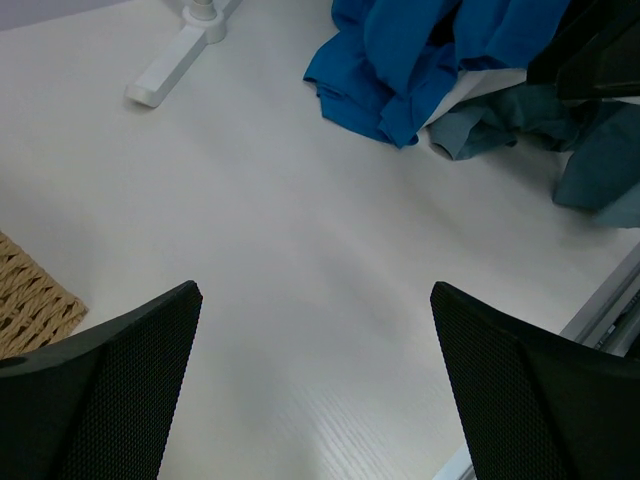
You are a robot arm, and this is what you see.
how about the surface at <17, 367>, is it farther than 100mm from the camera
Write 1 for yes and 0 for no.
0
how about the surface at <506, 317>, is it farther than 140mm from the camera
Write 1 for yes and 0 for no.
0
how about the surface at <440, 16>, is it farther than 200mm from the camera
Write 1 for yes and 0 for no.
1
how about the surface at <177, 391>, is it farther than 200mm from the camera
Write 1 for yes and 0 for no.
0
